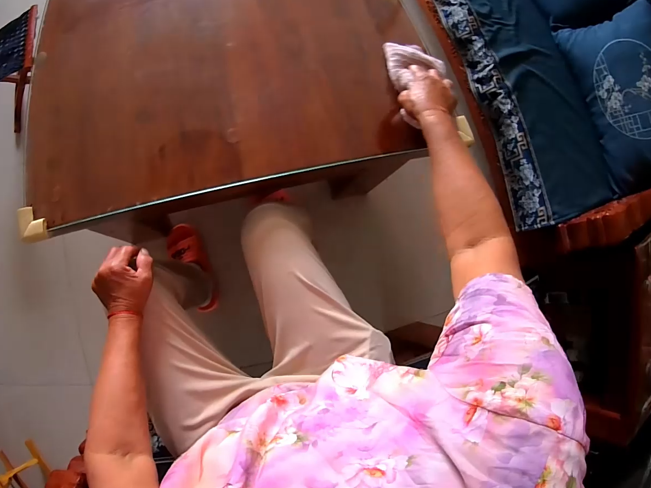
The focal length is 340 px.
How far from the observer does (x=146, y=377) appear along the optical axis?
42.2 centimetres

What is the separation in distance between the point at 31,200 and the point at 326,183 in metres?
0.82

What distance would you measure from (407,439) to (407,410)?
35 mm

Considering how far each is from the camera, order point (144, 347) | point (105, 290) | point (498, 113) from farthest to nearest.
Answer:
point (498, 113) → point (144, 347) → point (105, 290)

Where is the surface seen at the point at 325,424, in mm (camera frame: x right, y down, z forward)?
(5, 171, 286)

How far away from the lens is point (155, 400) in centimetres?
42.1

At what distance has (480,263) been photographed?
1.121 feet

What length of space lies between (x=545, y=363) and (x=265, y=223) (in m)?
0.41

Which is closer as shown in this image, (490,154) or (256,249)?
(256,249)

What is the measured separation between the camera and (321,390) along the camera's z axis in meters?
0.35

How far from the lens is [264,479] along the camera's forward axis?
229mm

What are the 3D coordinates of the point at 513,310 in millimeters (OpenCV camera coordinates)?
(165, 59, 257)

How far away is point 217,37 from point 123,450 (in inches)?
24.94

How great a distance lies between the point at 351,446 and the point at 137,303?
336mm

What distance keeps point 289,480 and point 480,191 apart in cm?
36.1

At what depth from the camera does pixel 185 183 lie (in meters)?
0.46

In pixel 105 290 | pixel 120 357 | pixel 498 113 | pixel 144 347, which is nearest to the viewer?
pixel 120 357

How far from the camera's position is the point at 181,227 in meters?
0.90

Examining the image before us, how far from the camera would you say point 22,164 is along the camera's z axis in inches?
15.12

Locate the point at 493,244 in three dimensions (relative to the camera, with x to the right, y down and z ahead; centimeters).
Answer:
(18.5, 0.3, 33.7)

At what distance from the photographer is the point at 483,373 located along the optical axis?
225 mm

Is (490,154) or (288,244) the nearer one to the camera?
(288,244)

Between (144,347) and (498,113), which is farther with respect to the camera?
(498,113)
